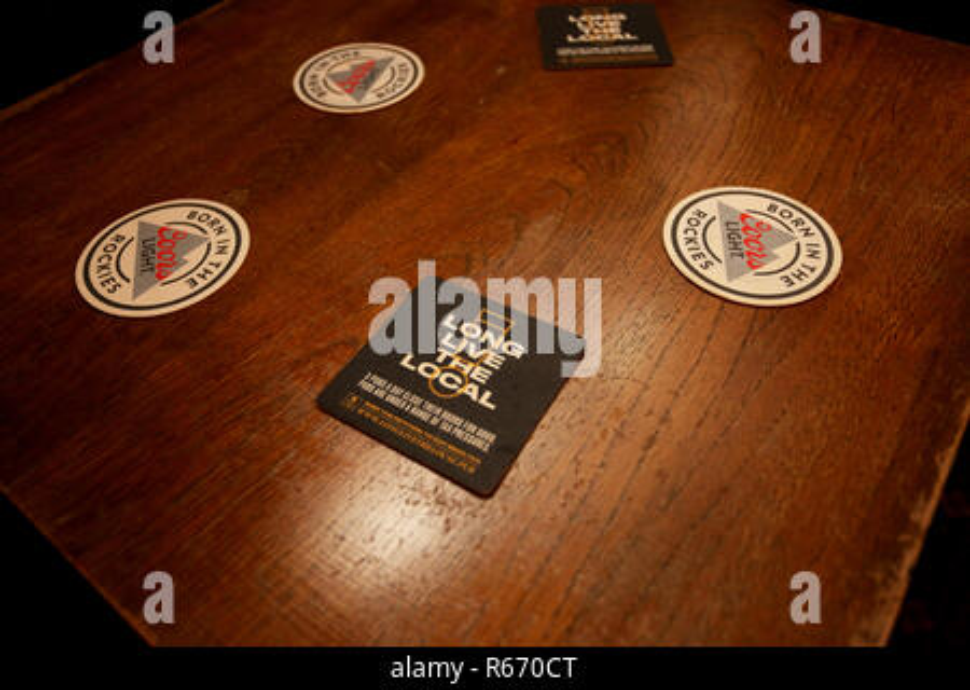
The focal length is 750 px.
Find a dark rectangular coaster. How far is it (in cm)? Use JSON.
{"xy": [455, 389], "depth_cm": 36.7}
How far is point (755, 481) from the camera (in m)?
0.333
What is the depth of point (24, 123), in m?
0.491
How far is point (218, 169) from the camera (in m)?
0.466
